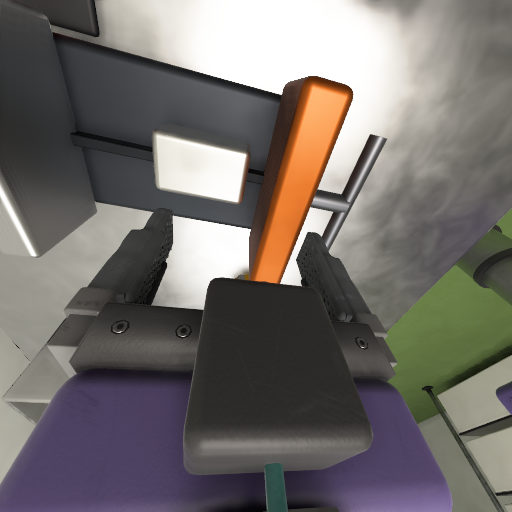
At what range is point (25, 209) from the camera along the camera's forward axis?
0.156 meters

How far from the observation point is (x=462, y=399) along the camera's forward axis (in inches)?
95.33

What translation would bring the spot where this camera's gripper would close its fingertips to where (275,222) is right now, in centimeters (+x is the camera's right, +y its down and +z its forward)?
(2.6, -1.1, 0.1)

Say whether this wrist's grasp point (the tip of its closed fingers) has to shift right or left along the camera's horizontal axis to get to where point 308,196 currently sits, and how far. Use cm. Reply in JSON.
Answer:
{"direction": "right", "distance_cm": 4.7}

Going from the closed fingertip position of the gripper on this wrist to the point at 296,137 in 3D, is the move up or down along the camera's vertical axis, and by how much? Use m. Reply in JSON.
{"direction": "up", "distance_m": 0.056}

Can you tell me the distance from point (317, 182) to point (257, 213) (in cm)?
8.5

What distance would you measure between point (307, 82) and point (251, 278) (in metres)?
0.143

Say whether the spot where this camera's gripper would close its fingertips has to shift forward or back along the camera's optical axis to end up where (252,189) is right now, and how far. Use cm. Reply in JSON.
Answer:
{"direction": "forward", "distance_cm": 7.7}

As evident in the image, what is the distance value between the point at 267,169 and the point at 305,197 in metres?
0.066

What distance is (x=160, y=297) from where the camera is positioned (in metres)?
0.403

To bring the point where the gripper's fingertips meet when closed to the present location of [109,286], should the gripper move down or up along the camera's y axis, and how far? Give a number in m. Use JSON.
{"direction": "down", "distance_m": 0.026}

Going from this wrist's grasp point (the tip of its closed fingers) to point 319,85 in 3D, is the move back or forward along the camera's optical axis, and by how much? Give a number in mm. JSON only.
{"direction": "back", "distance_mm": 47}

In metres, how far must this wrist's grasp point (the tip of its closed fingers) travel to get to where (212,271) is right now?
0.221

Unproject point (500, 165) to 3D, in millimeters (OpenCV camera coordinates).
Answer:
(308, -114, 268)

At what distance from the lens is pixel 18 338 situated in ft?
1.555

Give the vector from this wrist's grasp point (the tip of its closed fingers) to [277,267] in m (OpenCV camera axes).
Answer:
(0.030, 0.024, 0.028)

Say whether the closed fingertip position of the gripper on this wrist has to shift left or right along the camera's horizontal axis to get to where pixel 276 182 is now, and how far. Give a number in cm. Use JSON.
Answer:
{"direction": "right", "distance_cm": 2.5}

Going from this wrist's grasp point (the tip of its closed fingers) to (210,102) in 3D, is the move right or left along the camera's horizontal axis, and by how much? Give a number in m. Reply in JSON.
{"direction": "left", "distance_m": 0.028}

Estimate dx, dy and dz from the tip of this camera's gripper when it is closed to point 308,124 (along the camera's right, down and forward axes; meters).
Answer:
(0.041, -0.061, -0.037)

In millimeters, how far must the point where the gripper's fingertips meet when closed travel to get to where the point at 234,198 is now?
56
